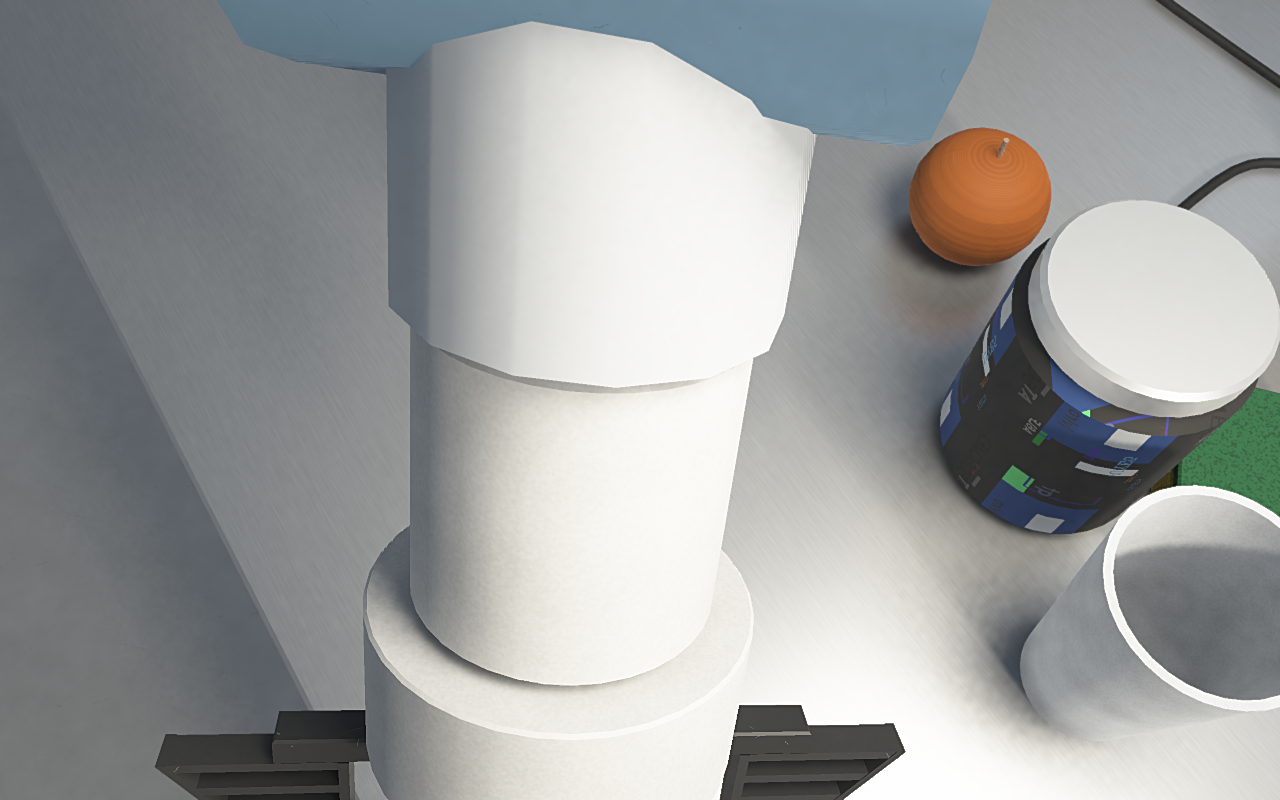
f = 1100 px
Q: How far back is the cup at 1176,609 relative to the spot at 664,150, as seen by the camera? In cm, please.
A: 26.3 cm
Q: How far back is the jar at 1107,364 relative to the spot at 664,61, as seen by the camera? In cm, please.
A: 22.5 cm
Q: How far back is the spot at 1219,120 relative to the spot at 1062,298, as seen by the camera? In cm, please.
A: 19.3 cm
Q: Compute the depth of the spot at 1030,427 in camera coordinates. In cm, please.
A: 39.1 cm
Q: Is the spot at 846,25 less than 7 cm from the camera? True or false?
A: false
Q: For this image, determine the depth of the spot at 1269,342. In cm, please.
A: 35.7 cm
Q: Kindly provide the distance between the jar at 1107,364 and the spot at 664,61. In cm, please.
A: 27.0 cm
